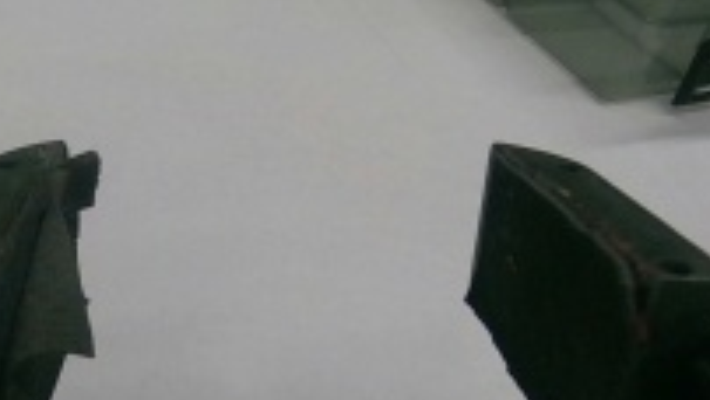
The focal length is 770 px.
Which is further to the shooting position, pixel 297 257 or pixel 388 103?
pixel 388 103

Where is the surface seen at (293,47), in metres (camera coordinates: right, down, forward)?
(-0.022, -0.053, 0.268)

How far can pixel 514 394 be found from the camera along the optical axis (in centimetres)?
17.8

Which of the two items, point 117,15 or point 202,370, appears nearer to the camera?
point 202,370

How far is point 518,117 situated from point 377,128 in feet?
0.171

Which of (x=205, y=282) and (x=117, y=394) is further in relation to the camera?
(x=205, y=282)

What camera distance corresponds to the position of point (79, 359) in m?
0.156

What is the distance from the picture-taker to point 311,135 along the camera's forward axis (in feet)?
0.764

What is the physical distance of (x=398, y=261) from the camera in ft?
0.661

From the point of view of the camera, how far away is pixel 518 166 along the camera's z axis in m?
0.107

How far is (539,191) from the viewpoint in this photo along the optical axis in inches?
3.94

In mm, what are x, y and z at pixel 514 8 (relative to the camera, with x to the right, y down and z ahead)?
(60, -73, 311)

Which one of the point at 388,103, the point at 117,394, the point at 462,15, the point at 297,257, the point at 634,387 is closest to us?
the point at 634,387

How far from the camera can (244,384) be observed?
161 mm

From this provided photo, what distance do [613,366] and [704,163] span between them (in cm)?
20.7

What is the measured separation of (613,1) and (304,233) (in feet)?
0.455

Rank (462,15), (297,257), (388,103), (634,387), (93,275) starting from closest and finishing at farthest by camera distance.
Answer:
(634,387) → (93,275) → (297,257) → (388,103) → (462,15)

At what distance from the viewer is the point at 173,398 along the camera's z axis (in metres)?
0.154

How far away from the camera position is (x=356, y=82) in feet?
0.851

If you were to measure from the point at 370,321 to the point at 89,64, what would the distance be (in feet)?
0.401

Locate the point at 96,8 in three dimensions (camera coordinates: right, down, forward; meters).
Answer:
(-0.089, -0.066, 0.257)

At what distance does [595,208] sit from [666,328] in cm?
1.8

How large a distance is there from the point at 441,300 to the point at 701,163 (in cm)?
12.4
